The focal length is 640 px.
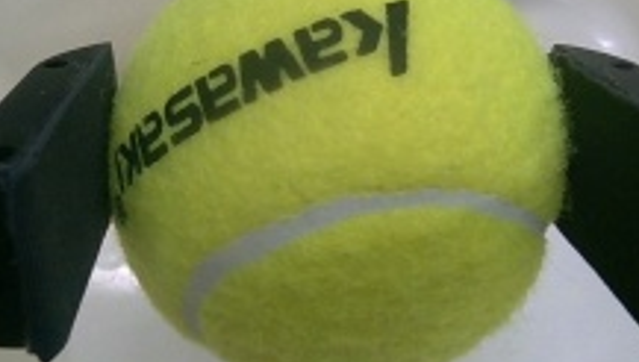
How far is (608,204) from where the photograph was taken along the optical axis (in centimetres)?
9.5

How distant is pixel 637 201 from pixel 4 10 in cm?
12.9

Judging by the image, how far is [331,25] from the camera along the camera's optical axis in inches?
3.29

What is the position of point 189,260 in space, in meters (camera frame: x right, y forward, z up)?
(-0.018, 0.086, -0.011)

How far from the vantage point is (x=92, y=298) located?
166mm

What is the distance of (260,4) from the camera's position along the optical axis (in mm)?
87

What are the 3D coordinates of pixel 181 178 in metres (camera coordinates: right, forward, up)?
(-0.019, 0.085, 0.000)

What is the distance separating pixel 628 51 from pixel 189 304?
15.6 cm

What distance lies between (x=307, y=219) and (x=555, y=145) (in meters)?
0.039

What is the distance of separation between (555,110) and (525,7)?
0.107m

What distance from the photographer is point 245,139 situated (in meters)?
0.082

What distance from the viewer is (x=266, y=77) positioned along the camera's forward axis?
83 mm

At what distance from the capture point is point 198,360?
0.533 ft

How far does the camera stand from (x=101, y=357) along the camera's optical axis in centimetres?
16.3

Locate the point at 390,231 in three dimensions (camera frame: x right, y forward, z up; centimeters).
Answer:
(0.9, 8.0, -0.6)

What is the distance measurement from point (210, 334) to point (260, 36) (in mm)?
42

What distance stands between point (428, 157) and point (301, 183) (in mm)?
16

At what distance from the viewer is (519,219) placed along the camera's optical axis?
0.286 ft
